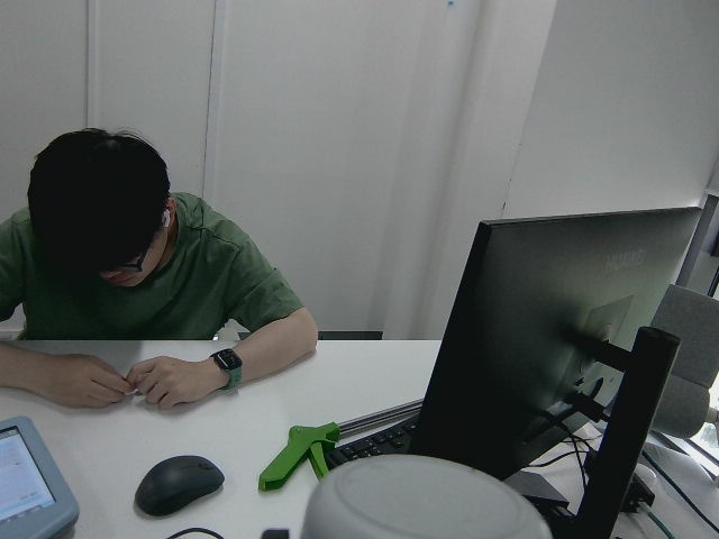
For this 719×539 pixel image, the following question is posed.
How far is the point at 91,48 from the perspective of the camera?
1.806m

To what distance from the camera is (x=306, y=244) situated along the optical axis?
92.02 inches

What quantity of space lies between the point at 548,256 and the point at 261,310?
2.245 feet

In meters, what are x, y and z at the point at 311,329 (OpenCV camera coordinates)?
(-0.098, 0.123, 1.035)

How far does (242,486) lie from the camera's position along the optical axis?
69.6 centimetres

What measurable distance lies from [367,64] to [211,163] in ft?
2.479

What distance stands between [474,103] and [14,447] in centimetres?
176.6

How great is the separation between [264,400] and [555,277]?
0.579 meters

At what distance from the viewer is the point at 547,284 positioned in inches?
18.21

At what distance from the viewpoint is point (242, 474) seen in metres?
0.715

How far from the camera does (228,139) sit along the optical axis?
2.067m

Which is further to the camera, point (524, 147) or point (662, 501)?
point (524, 147)

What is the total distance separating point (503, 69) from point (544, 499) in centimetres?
150.9

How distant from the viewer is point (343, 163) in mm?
2258

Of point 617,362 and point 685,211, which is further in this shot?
point 685,211

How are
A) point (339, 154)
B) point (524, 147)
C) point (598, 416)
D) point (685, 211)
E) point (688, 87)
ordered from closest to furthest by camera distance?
point (598, 416) < point (685, 211) < point (524, 147) < point (688, 87) < point (339, 154)

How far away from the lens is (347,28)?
2.063 m

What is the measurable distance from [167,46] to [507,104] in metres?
1.231

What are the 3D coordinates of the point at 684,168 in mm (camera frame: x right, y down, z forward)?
(1241, -379, 1986)

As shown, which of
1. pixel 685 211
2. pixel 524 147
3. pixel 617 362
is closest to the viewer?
pixel 617 362

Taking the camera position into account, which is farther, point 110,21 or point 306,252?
point 306,252

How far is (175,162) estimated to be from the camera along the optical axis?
203.9 cm

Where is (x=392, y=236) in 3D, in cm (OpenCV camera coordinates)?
(15.0, -14.9, 245.3)
